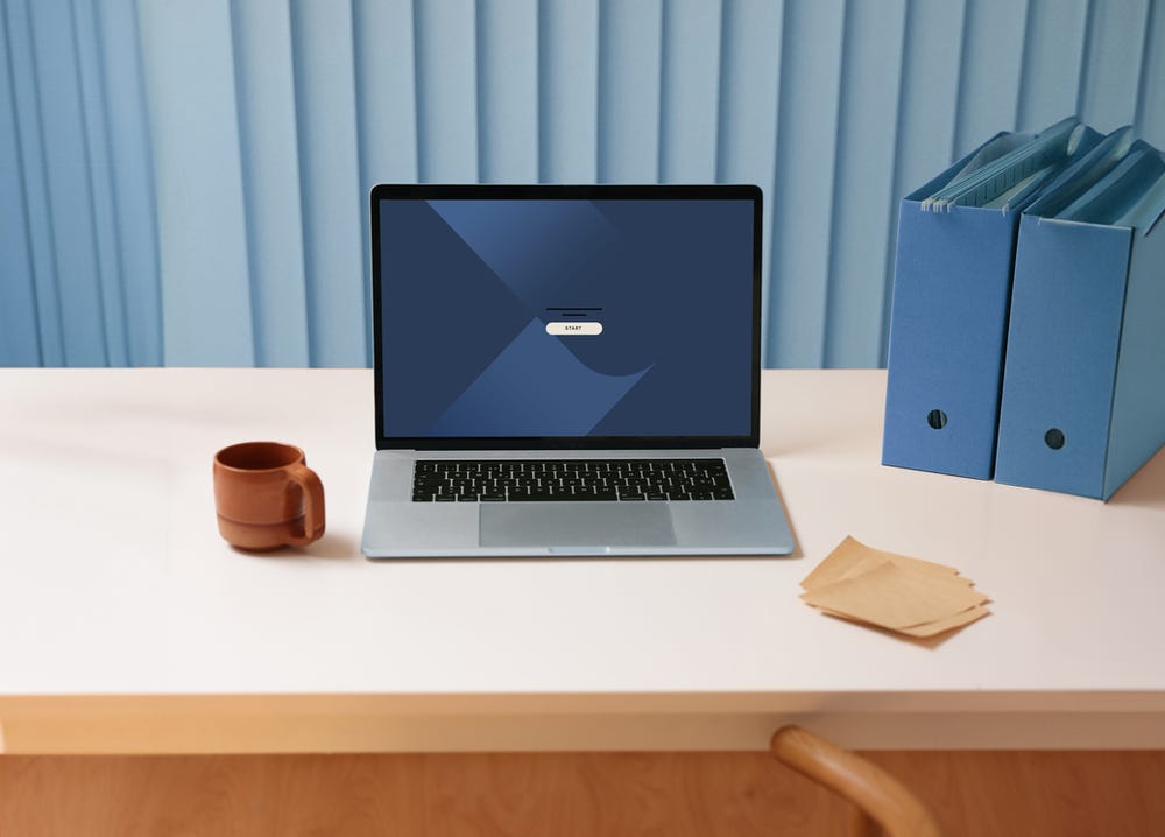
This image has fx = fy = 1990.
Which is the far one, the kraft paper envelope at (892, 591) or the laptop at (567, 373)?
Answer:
laptop
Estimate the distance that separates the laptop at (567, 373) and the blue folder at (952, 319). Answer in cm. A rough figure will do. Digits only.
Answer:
35
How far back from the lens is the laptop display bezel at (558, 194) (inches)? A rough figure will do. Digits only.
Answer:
70
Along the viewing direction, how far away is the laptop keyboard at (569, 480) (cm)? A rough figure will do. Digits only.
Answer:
175
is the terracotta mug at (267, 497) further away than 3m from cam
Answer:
No.
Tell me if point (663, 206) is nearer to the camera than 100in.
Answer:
Yes.
